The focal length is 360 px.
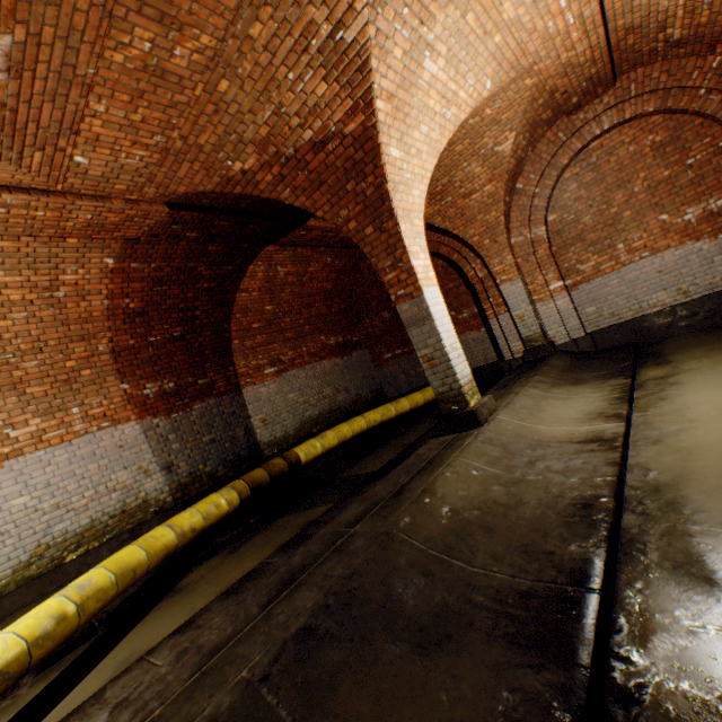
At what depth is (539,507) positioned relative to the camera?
280cm

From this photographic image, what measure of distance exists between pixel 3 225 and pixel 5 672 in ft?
14.5

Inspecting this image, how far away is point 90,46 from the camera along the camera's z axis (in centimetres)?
286

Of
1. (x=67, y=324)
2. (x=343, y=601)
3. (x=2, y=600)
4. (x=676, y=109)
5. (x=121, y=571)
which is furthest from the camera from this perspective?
(x=676, y=109)

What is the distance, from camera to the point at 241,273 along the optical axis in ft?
25.0

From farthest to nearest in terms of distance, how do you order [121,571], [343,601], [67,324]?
[67,324]
[121,571]
[343,601]

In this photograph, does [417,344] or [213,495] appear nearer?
[417,344]

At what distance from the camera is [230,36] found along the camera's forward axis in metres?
3.21

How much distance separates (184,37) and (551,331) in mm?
7938

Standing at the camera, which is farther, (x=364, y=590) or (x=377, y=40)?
(x=377, y=40)

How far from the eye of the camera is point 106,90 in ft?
10.7

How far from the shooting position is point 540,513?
8.89ft

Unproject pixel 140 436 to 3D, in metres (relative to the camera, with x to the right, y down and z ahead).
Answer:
(-3.84, 1.31, 6.29)

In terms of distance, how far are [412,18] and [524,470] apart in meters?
4.49

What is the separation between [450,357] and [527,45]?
412 centimetres

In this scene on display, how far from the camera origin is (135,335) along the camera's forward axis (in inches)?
253

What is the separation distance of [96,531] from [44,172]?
4947 mm

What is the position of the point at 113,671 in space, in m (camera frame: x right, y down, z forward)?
(-2.21, 2.77, 3.22)

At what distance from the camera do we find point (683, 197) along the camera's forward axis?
6684 millimetres

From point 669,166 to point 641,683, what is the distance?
850 cm

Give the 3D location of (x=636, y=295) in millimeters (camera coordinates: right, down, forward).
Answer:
(5656, -1353, 7402)

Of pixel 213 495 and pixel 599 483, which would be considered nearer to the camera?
pixel 599 483

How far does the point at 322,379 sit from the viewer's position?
9.73 m
